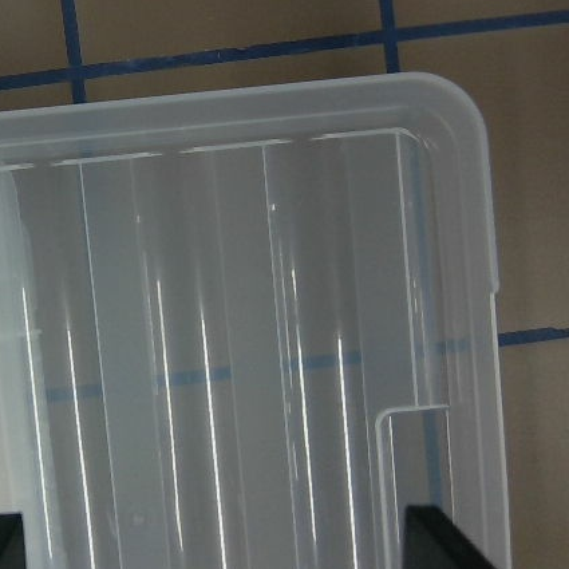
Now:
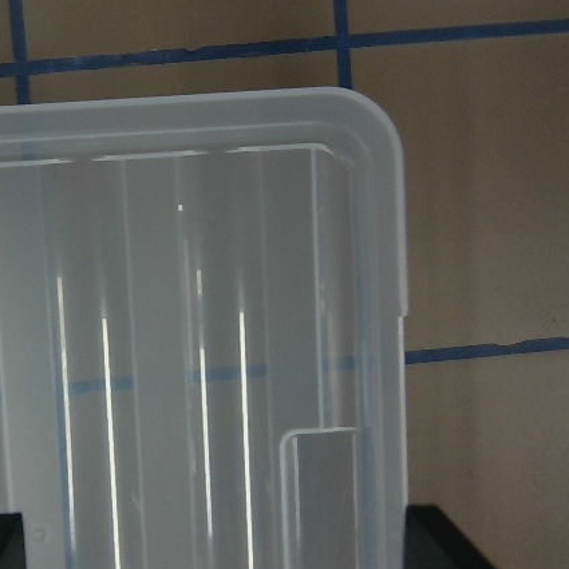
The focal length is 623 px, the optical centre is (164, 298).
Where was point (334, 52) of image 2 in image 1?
[382, 46]
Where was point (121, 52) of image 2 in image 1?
[174, 54]
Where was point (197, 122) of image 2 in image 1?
[283, 111]
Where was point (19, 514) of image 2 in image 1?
on the gripper
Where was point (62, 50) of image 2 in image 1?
[116, 54]
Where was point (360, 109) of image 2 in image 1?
[444, 91]
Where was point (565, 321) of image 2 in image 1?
out of view
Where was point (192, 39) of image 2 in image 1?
[242, 38]
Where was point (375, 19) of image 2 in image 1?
[422, 11]
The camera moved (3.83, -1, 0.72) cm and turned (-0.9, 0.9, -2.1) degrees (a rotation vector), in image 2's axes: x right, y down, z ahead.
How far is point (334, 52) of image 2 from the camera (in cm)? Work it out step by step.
Same point in image 1: (382, 46)
Lens distortion: small
With the camera's turn undone = (382, 46) rotated by (0.9, -0.9, 2.1) degrees = (382, 44)
Shift in x = 382 − 334 = 48 px
Pixels from centre = 382 − 164 = 218 px
Depth = (focal length × move right − pixels from centre × move ahead) / shift = (623 × 3.83 − 218 × 0.72) / 48 = (2386.09 − 156.96) / 48 = 2229.13 / 48 = 46.4 cm
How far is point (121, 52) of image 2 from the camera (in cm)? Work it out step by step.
Same point in image 1: (174, 54)
Lens distortion: small
With the camera's turn undone = (174, 54) rotated by (0.9, -0.9, 2.1) degrees = (173, 43)
Shift in x = 173 − 121 = 52 px
Pixels from centre = 173 − 164 = 9 px
Depth = (focal length × move right − pixels from centre × move ahead) / shift = (623 × 3.83 − 9 × 0.72) / 52 = (2386.09 − 6.48) / 52 = 2379.61 / 52 = 45.8 cm
